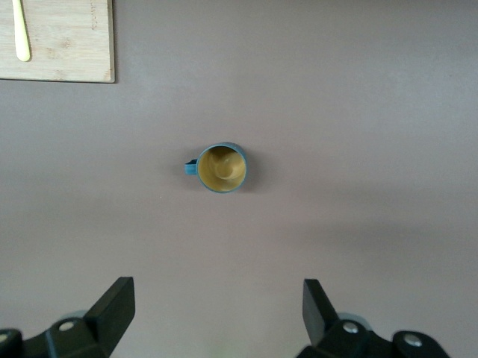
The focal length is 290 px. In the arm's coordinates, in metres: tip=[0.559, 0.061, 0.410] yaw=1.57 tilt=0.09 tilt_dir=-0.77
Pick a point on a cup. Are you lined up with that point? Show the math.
Cup: at (219, 167)
Going straight down, the gripper lands at: (244, 180)
Gap right in the image ~ -0.050 m
Gap up in the image ~ 0.012 m
Image right, in the arm's axes = (cos(yaw), sin(yaw)) = (cos(1.57), sin(1.57)) = (0.001, 1.000)
Image up, in the arm's axes = (-sin(yaw), cos(yaw)) = (-1.000, 0.001)
Move = gap right * image right + gap up * image up = -0.050 * (0.001, 1.000) + 0.012 * (-1.000, 0.001) = (-0.012, -0.050) m
New position = tip + move = (0.559, 0.061) + (-0.012, -0.050) = (0.547, 0.011) m
Distance to move = sqrt((-0.012)**2 + (-0.050)**2) = 0.051 m
Lined up (within 0.02 m)? 0.051 >= 0.02, so no
